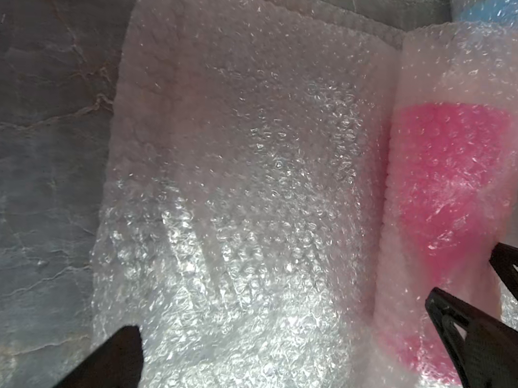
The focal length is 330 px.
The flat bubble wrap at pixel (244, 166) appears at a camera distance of 227 millimeters.
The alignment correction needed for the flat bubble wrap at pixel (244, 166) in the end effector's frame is 41 millimeters left and 23 millimeters down.
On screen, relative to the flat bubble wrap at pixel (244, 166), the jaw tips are lower.
